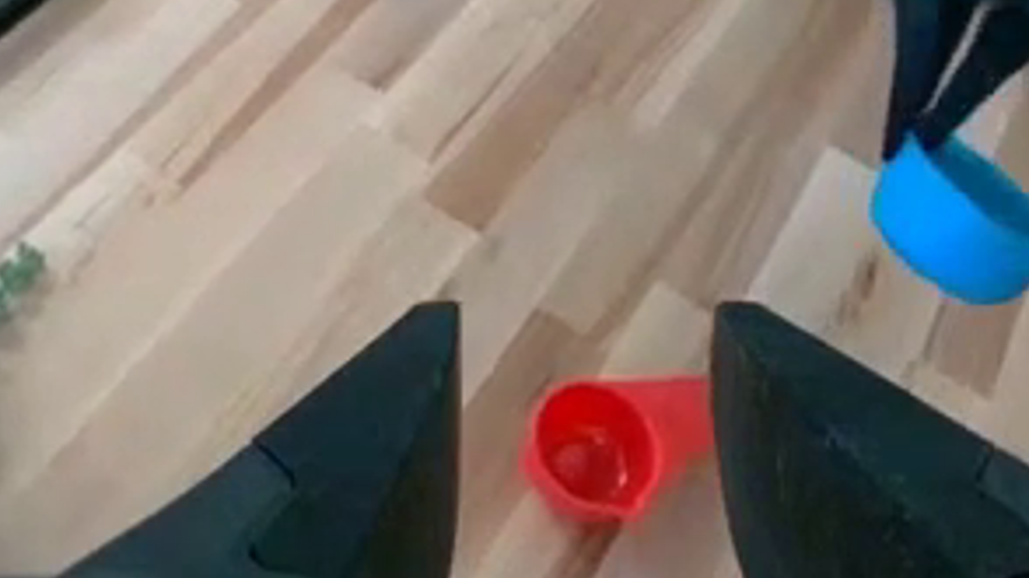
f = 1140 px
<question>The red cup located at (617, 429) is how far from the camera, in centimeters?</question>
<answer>51.8</answer>
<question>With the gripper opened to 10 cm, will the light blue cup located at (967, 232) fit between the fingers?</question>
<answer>Yes.</answer>
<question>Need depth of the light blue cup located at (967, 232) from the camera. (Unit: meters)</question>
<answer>0.364</answer>
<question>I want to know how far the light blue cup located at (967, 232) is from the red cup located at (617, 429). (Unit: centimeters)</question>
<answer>20.7</answer>
